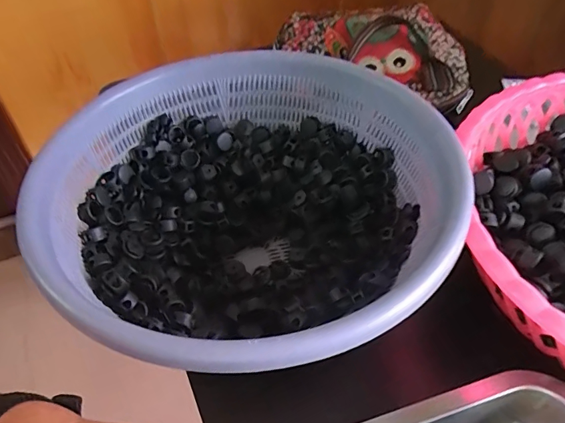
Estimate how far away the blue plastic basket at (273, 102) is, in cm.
34.4
